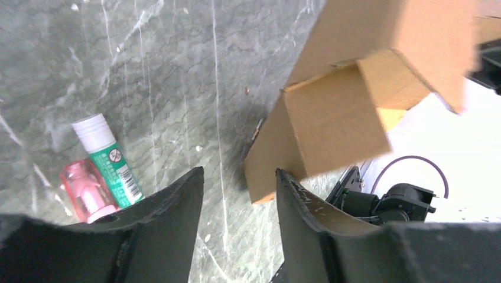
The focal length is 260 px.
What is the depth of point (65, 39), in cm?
16.9
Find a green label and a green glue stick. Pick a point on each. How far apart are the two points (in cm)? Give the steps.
Green label: at (109, 159), depth: about 17.5 cm
Green glue stick: at (91, 128), depth: about 16.7 cm
Gap across the image: about 2.2 cm
Depth gap = 17.5 - 16.7 = 0.8 cm
Distance = sqrt(gap across the image^2 + depth gap^2) = sqrt(2.2^2 + 0.8^2) = 2.3 cm
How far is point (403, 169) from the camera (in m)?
0.710
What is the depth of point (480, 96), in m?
0.531
